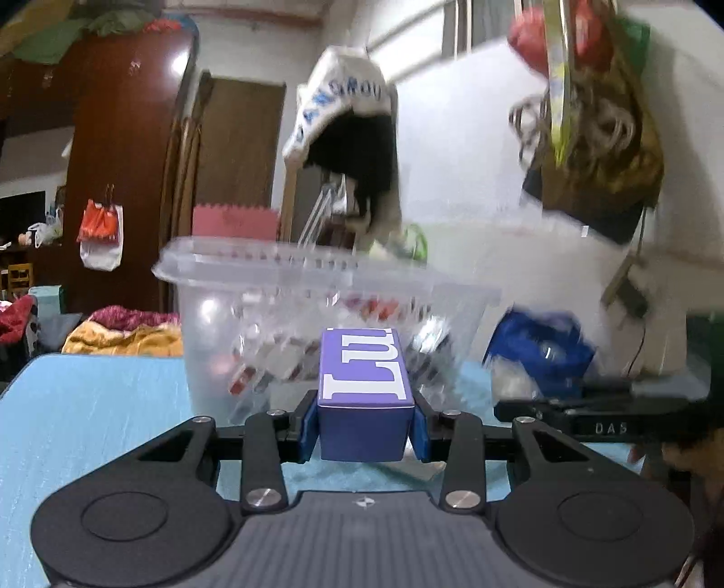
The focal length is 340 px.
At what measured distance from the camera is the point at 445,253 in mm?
1113

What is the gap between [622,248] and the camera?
0.560m

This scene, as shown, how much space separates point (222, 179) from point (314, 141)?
1674 mm

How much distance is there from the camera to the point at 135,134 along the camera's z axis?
1.635 m

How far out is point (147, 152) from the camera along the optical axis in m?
1.727

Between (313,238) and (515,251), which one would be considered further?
(313,238)

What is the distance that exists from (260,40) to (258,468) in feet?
11.237

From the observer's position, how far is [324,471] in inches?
8.34

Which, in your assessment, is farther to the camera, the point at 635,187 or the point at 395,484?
the point at 635,187

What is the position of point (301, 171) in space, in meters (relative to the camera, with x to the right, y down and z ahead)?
(-0.519, -1.278, 2.665)

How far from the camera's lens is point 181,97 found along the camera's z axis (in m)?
1.804

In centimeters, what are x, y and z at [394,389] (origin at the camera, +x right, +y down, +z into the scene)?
(1.3, 2.7, 13.3)

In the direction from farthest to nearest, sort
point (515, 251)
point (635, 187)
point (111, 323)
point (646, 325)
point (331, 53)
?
point (331, 53) > point (111, 323) > point (515, 251) > point (646, 325) > point (635, 187)

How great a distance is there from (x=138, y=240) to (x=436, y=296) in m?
2.318

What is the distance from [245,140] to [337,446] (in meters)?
2.959

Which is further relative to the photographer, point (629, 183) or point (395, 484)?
point (629, 183)

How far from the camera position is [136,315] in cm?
102.3

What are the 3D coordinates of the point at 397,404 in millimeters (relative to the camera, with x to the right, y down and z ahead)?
(13, 32, 125)

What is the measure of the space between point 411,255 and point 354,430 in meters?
1.110

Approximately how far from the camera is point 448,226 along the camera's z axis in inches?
43.08

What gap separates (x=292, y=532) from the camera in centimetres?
5.2

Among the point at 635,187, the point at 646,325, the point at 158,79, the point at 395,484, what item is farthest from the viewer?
the point at 158,79

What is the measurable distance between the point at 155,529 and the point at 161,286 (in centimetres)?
249.2
